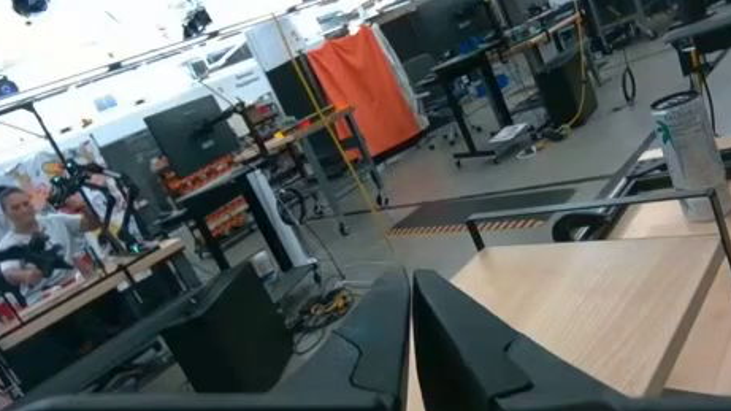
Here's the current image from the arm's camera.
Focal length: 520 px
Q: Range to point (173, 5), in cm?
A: 472.0 centimeters.
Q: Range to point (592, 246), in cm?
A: 39.1 centimeters.
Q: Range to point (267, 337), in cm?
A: 265.1 centimeters.
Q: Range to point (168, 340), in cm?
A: 227.7 centimeters.
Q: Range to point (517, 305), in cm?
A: 36.2 centimeters.
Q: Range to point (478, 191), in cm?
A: 389.3 centimeters.
